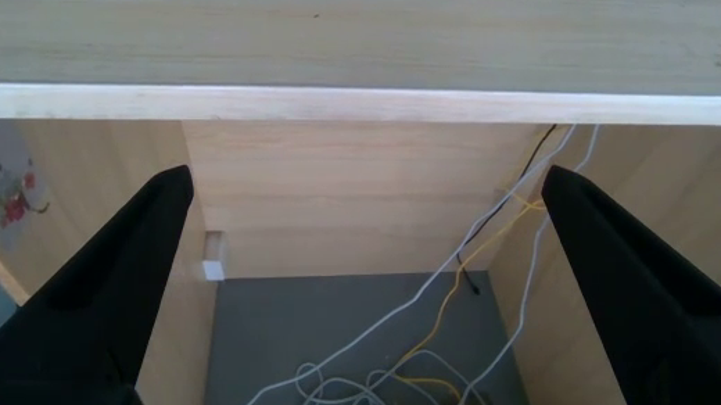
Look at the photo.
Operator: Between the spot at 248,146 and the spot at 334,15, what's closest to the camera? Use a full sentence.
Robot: Out of the spot at 248,146 and the spot at 334,15, closest to the camera is the spot at 334,15.
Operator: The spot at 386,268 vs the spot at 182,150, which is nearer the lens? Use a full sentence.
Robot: Of the spot at 386,268 and the spot at 182,150, nearest the camera position is the spot at 182,150.
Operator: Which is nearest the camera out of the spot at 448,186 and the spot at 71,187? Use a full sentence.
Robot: Of the two, the spot at 448,186 and the spot at 71,187, the one nearest the camera is the spot at 71,187.
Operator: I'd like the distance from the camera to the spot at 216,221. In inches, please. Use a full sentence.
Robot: From the lens, the spot at 216,221 is about 40.2 inches away.
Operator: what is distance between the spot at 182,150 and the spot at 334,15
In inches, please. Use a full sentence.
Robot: Between the spot at 182,150 and the spot at 334,15, the distance is 25.0 inches.
